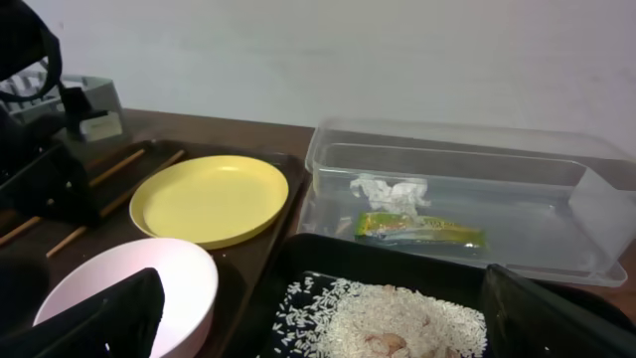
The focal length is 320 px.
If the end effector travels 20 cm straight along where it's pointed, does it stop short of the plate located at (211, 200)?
Yes.
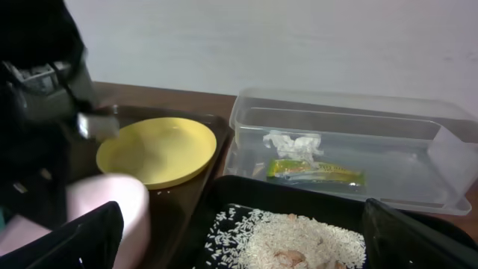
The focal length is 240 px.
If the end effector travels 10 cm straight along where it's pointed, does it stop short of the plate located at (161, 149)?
Yes.
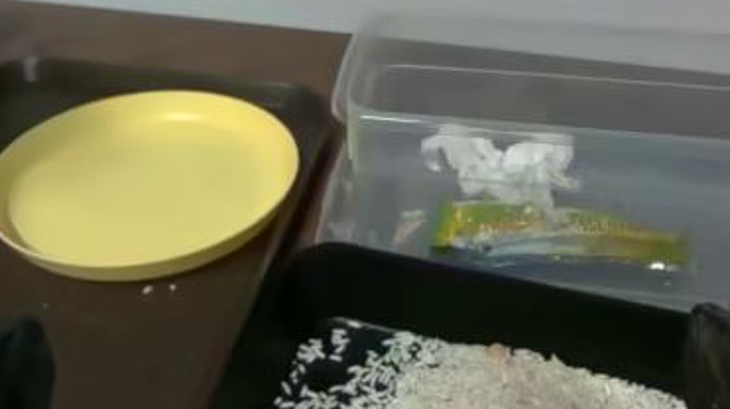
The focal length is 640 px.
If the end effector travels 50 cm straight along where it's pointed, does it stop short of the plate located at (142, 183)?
No.
